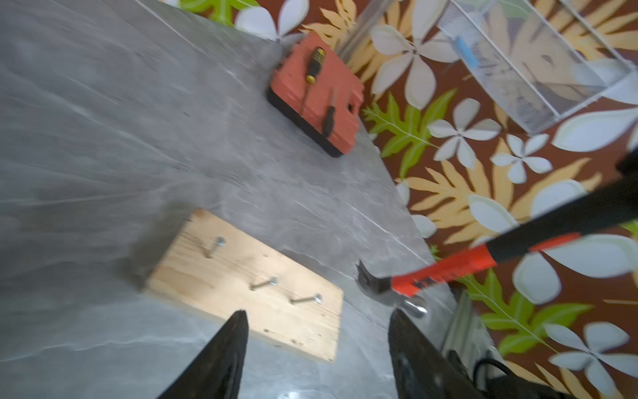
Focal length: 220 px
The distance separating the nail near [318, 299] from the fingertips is 16.8 cm.
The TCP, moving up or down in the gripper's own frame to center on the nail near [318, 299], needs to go 12.3 cm down.
